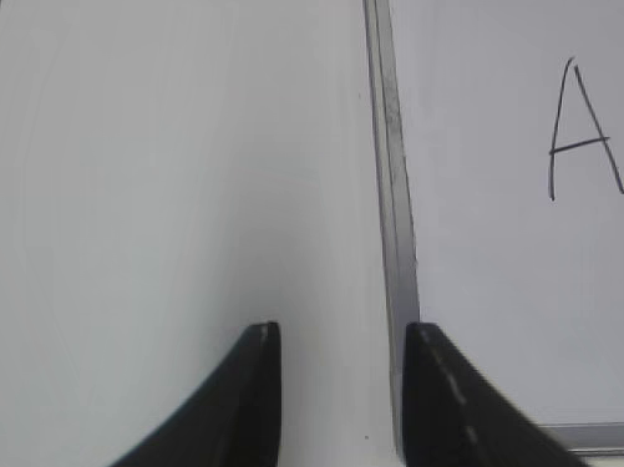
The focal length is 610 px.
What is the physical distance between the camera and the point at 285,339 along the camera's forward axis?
37.7 centimetres

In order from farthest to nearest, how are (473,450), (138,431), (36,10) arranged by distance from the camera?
(36,10) > (138,431) > (473,450)

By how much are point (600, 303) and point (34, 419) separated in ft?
1.12

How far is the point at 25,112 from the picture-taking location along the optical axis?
18.46 inches

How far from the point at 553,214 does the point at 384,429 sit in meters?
0.17

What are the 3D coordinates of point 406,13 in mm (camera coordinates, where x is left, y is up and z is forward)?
(-74, 171, 469)

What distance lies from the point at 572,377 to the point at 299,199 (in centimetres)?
19.7

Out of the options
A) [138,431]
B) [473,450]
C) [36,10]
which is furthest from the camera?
[36,10]

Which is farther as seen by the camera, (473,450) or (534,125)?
(534,125)

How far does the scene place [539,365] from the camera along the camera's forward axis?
1.155 feet

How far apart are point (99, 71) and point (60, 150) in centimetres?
7.4

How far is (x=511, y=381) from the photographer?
0.35m

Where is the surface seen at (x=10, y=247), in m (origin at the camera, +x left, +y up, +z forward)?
(0.204, -0.009, 0.421)

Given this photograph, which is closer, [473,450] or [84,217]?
[473,450]

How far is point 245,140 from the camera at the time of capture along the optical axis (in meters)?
0.44

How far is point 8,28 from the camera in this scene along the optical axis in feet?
1.67

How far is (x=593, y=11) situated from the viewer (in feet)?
1.48

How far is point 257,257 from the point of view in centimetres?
40.0

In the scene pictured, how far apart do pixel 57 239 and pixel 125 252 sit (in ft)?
0.16

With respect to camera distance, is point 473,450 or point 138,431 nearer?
point 473,450

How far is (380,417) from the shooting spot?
1.158 ft

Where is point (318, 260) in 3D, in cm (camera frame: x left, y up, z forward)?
(-0.4, -1.8, 39.5)

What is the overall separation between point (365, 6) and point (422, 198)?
177mm
